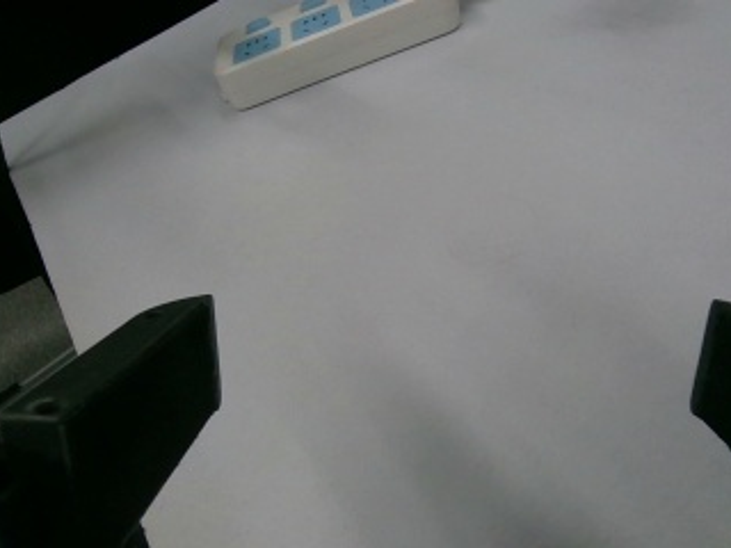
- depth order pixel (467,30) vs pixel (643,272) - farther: Pixel (467,30)
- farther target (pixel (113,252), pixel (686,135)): Pixel (113,252)
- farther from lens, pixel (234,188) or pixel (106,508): Pixel (234,188)
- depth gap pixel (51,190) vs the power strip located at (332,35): 6 cm
